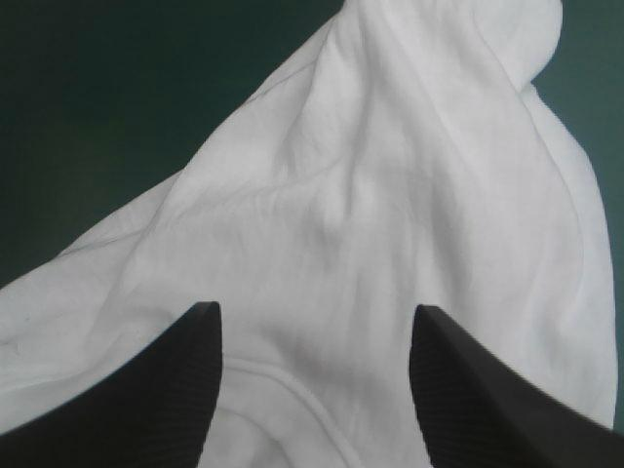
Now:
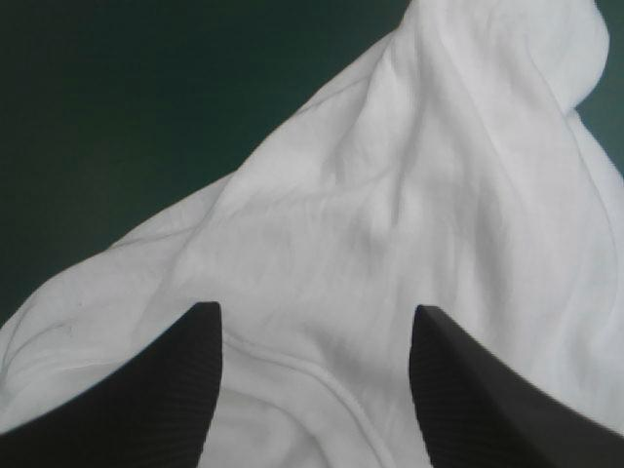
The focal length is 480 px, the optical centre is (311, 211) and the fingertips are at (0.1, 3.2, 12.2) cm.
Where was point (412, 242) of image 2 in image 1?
[367, 233]
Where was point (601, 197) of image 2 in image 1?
[560, 173]
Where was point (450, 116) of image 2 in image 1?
[399, 98]
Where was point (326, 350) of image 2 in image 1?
[285, 351]
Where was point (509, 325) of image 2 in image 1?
[472, 311]
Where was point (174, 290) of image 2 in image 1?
[123, 297]
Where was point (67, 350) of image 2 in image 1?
[15, 368]
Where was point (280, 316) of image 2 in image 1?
[236, 318]
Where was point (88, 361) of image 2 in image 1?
[38, 378]
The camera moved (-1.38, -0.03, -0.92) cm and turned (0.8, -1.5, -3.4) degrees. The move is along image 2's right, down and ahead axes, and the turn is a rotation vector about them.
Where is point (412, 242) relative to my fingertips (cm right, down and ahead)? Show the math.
Match in image 1: (367, 233)
Lens distortion: small
Without the rotation = (367, 233) rotated by (-0.8, 1.5, 3.4) degrees = (378, 243)
Parallax in x = 378 - 412 = -34 px
Pixels from centre = 378 - 311 = 67 px
Depth = (focal length * move right - pixels from centre * move ahead) / parallax = (480 * (-1.38) - 67 * (-0.92)) / (-34) = (-662.4 - (-61.64)) / (-34) = -600.76 / (-34) = 17.7 cm
Right of the camera = (x - centre x) * depth / focal length = (412 - 311) * 17.7 / 480 = 3.7 cm
Down from the camera = (y - centre y) * depth / focal length = (242 - 211) * 17.7 / 480 = 1.1 cm
Offset = (right, down, depth) - fingertips = (3.7, 1.1, 17.7) - (0.1, 3.2, 12.2) = (3.6, -2.1, 5.5) cm
If I closed now, would that point be between the fingertips? no
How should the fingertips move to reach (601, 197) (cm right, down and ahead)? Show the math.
Match in image 1: (560, 173)
Lens distortion: small
Without the rotation = (560, 173) rotated by (-0.8, 1.5, 3.4) degrees = (578, 195)
Parallax in x = 578 - 601 = -23 px
Pixels from centre = 578 - 311 = 267 px
Depth = (focal length * move right - pixels from centre * move ahead) / parallax = (480 * (-1.38) - 267 * (-0.92)) / (-23) = (-662.4 - (-245.64)) / (-23) = -416.76 / (-23) = 18.1 cm
Right of the camera = (x - centre x) * depth / focal length = (601 - 311) * 18.1 / 480 = 10.9 cm
Down from the camera = (y - centre y) * depth / focal length = (197 - 211) * 18.1 / 480 = -0.5 cm
Offset = (right, down, depth) - fingertips = (10.9, -0.5, 18.1) - (0.1, 3.2, 12.2) = (10.8, -3.7, 5.9) cm
If I closed now, would that point be between the fingertips? no
